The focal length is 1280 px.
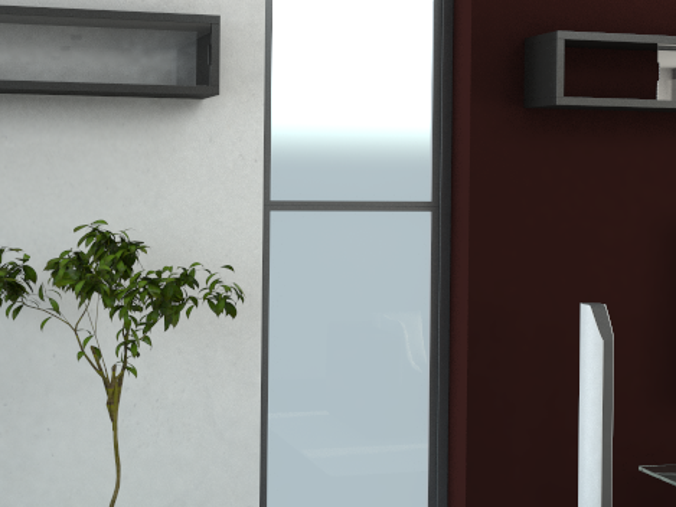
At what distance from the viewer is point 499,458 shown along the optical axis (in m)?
5.55

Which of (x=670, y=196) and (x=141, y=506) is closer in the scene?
(x=141, y=506)

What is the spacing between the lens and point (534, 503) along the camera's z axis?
5.61m

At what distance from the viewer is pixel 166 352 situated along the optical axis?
5088 millimetres

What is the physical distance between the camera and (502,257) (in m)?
5.49

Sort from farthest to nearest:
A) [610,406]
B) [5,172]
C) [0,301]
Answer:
[610,406] → [5,172] → [0,301]

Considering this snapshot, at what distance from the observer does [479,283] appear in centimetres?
547

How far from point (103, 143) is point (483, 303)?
174 centimetres

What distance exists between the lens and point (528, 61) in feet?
17.8

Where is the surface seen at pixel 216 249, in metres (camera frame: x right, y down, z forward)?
(-0.49, -0.02, 5.12)

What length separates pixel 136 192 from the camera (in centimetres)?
501

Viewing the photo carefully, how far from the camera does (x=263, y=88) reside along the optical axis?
5.13m

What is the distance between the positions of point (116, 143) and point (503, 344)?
1.86m

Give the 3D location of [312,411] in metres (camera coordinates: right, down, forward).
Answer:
(-0.11, 0.67, 5.51)

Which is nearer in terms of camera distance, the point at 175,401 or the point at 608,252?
the point at 175,401

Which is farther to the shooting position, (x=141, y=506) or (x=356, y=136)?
(x=356, y=136)

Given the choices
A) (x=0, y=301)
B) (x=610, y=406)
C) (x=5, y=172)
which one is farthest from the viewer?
(x=610, y=406)

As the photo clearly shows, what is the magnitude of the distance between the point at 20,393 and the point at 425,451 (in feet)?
5.90

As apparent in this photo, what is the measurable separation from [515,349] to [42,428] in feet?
6.57

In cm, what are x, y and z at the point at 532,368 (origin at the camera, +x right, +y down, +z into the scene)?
(84, 49, 556)

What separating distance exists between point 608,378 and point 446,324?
773 mm

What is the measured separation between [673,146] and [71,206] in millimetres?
2661

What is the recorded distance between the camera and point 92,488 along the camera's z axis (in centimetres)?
504
